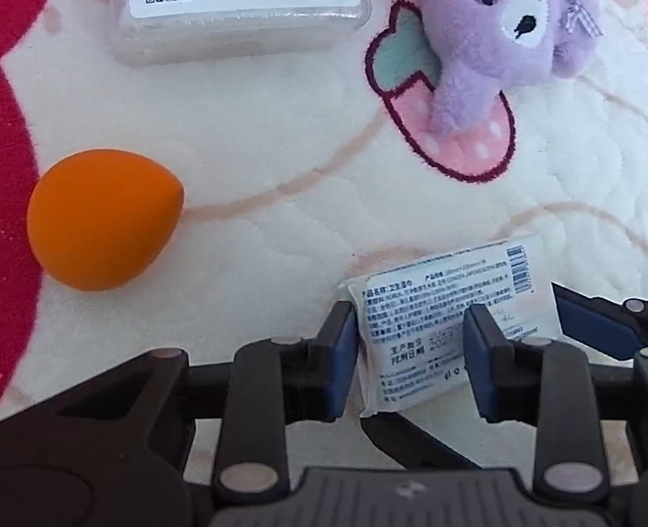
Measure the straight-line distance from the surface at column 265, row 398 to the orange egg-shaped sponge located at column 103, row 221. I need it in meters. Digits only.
0.08
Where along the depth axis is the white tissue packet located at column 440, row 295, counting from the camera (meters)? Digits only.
0.16
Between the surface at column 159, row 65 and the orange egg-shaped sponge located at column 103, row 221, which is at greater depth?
surface at column 159, row 65
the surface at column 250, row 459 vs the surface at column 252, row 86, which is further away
surface at column 252, row 86
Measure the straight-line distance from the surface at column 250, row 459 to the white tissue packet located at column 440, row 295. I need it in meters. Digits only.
0.10
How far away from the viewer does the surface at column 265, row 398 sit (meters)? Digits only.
0.09
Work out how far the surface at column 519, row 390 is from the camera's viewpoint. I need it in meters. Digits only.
0.10
